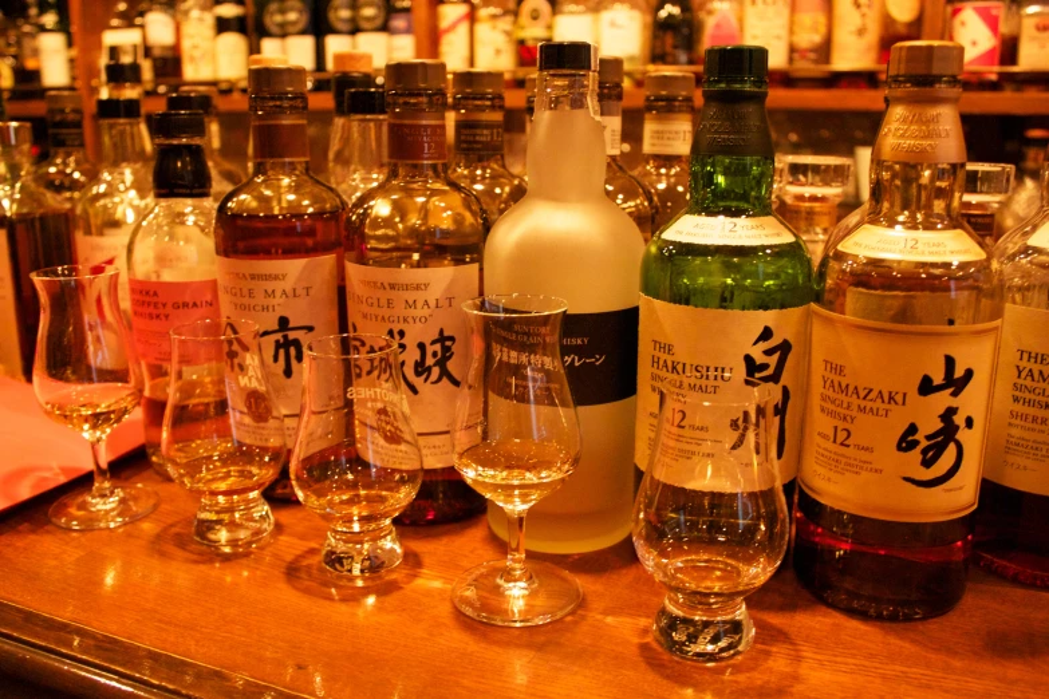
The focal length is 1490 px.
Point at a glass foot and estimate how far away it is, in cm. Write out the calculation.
Position in the image: (516, 596)
Edges: (452, 595), (582, 595)
Apparent span = 582 - 452 = 130 px
True span ~ 6.2 cm
Depth = focal length * true span / apparent span = 1490 * 6.2 / 130 = 71.1 cm
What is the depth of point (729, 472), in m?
0.657
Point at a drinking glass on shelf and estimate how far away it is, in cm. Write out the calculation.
Position in the image: (516, 450)
Edges: (513, 295), (516, 624)
Apparent span = sqrt((516 - 513)**2 + (624 - 295)**2) = 329 px
True span ~ 15.4 cm
Depth = focal length * true span / apparent span = 1490 * 15.4 / 329 = 69.7 cm
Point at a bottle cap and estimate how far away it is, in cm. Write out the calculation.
Position in the image: (926, 59)
Edges: (888, 59), (963, 58)
Apparent span = sqrt((963 - 888)**2 + (59 - 58)**2) = 75 px
True span ~ 3.3 cm
Depth = focal length * true span / apparent span = 1490 * 3.3 / 75 = 65.6 cm
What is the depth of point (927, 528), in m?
0.691
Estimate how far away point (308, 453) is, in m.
0.724
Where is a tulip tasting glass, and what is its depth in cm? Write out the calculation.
Position in the image: (709, 522)
Edges: (701, 659), (717, 405)
Apparent span = sqrt((717 - 701)**2 + (659 - 405)**2) = 255 px
True span ~ 11.3 cm
Depth = focal length * true span / apparent span = 1490 * 11.3 / 255 = 66.0 cm
